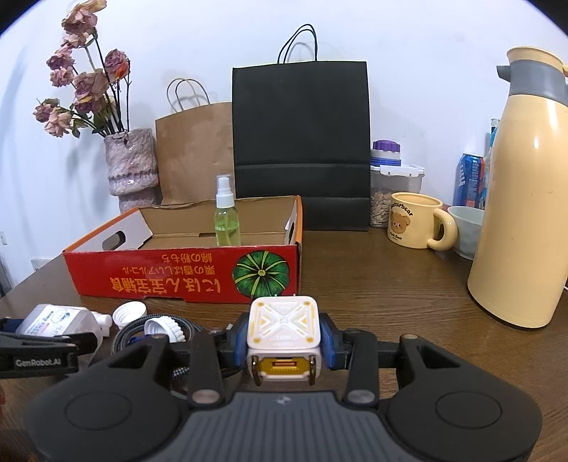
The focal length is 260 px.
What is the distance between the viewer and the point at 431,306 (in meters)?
0.262

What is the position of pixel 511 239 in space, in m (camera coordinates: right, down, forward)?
(0.232, -0.018, 0.196)

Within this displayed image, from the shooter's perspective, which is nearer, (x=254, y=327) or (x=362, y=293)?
(x=254, y=327)

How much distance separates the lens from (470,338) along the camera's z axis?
0.677 ft

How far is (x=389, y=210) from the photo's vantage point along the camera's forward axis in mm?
433

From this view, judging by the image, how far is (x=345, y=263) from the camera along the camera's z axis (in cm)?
36.7

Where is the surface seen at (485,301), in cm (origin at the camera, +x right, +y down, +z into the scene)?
(23.1, 5.2, 23.7)

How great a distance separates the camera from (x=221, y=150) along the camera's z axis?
20.06 inches

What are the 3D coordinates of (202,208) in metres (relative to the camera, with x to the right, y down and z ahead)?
(-0.155, -0.091, 0.472)

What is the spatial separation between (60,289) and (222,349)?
1.370 ft

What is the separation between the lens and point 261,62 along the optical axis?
47.2 centimetres

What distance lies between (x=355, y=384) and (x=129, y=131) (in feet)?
2.046

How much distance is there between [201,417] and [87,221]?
3.111 feet

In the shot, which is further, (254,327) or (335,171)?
(335,171)

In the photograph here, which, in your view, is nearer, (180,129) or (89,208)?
(180,129)

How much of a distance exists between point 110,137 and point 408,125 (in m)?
0.671

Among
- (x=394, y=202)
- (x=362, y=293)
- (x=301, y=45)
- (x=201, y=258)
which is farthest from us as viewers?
(x=301, y=45)

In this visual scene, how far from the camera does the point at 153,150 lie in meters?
0.540

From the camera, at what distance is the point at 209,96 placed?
1.700ft

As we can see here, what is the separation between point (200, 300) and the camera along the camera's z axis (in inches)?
11.31

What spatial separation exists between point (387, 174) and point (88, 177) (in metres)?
0.844

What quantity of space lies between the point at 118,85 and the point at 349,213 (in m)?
0.552

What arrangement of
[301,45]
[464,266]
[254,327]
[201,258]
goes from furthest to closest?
[301,45] → [464,266] → [201,258] → [254,327]
